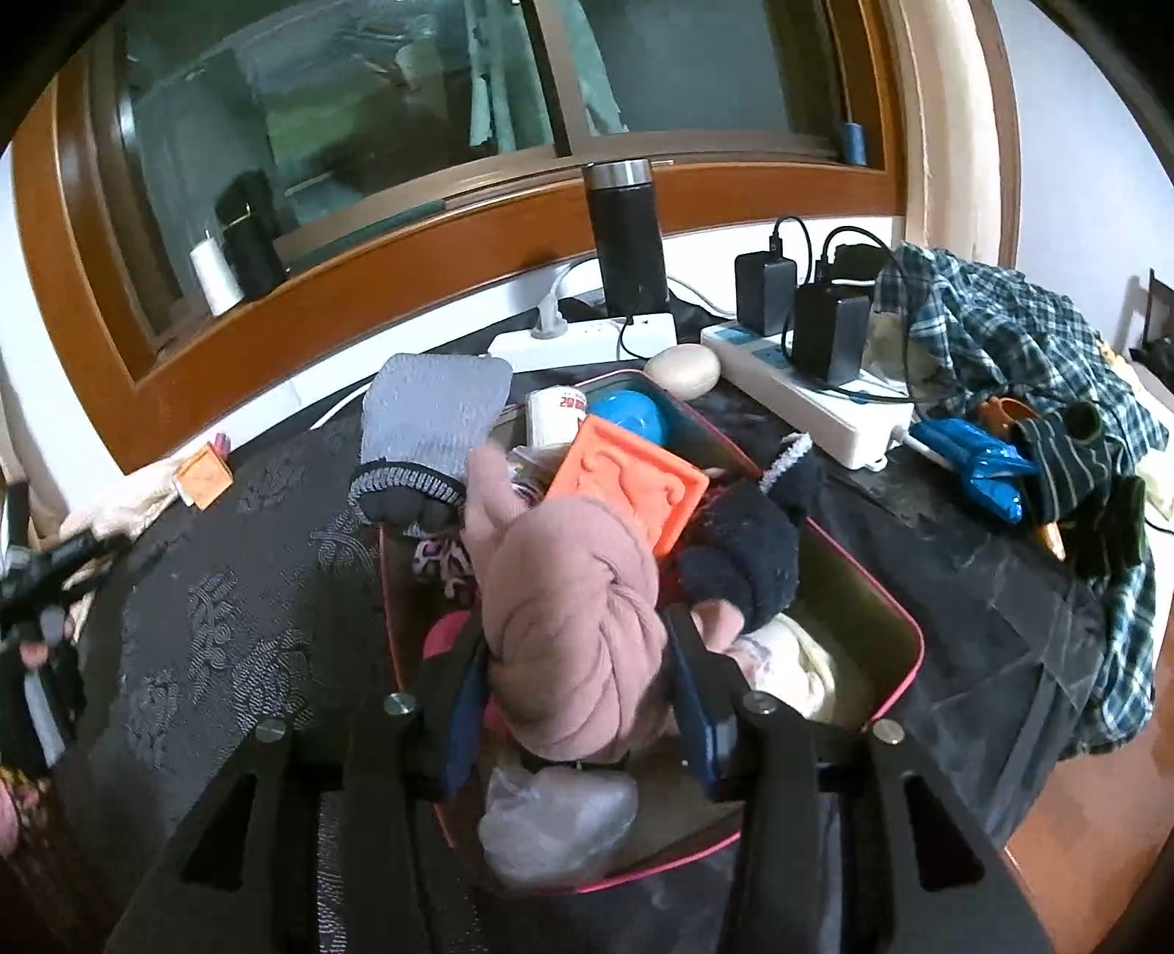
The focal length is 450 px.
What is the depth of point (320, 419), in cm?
47.0
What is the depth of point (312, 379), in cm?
50.3
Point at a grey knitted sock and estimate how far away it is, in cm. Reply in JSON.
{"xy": [430, 409], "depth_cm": 20.9}
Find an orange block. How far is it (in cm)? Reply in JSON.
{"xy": [613, 465], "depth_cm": 16.9}
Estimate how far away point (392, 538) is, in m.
0.228
